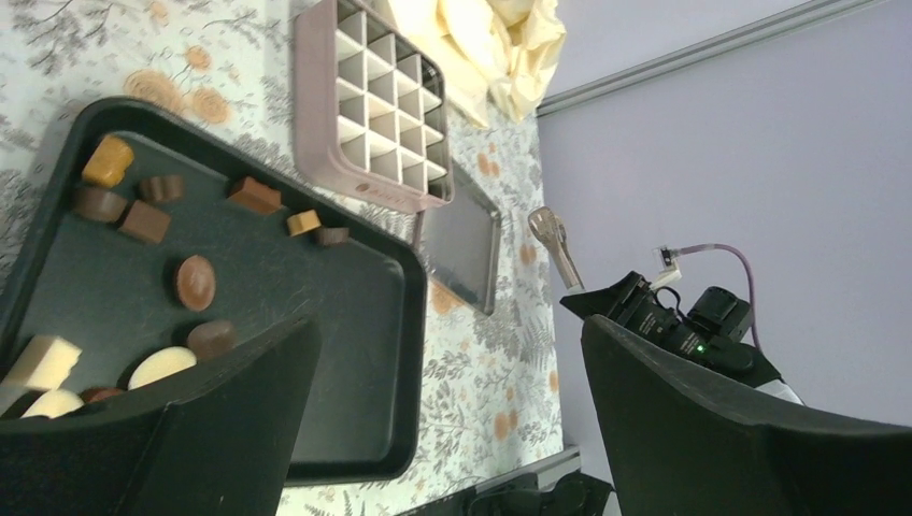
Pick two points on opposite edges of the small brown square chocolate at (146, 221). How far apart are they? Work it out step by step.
Actual size ≈ 2.2 cm
Edge pixels: (138, 239), (153, 208)
Size in the image = √((153 - 138)² + (239 - 208)²) = 34 px
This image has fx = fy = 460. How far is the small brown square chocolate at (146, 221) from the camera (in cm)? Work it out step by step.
Depth = focal length · actual size / size in the image = 460 · 2.2 / 34 = 29.8 cm
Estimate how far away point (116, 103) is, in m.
0.29
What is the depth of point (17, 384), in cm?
23.1
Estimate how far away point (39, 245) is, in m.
0.24
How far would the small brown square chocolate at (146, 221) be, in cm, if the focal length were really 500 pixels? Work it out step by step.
Depth = focal length · actual size / size in the image = 500 · 2.2 / 34 = 32.4 cm
